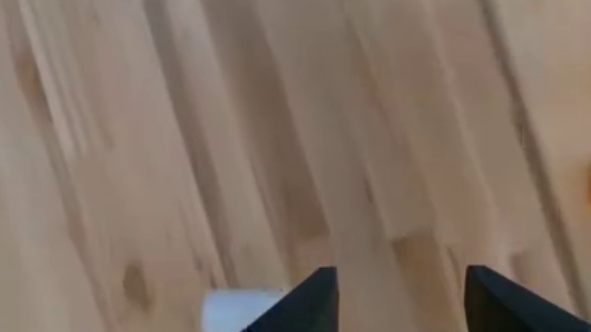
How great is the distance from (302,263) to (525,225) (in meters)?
0.193

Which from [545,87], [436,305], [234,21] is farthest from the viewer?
[234,21]

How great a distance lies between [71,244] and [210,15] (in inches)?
8.18

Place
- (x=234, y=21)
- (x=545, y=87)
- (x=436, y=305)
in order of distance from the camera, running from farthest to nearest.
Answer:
(x=234, y=21)
(x=436, y=305)
(x=545, y=87)

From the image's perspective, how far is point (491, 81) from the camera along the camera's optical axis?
1.336 feet

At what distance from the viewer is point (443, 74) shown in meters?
0.407

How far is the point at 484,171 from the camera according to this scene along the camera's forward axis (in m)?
0.396

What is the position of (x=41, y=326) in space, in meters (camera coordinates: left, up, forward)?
(0.186, -0.119, 0.376)

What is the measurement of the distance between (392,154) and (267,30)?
0.144 metres

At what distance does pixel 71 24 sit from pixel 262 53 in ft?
0.484

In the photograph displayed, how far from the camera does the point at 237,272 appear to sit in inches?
15.08

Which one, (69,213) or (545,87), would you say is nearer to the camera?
(545,87)

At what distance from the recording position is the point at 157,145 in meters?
0.397

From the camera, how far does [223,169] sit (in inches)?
15.53

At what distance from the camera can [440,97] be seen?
1.327 ft

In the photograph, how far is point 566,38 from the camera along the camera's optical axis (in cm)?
25.6

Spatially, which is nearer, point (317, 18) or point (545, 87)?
point (545, 87)

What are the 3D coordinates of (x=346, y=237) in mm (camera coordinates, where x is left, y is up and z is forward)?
(-42, -57, 387)

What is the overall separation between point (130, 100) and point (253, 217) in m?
0.131

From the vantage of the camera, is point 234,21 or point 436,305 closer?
point 436,305

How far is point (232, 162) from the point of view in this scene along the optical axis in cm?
39.5

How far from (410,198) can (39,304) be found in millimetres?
293

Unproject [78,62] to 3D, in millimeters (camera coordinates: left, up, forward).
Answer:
(165, 79, 406)
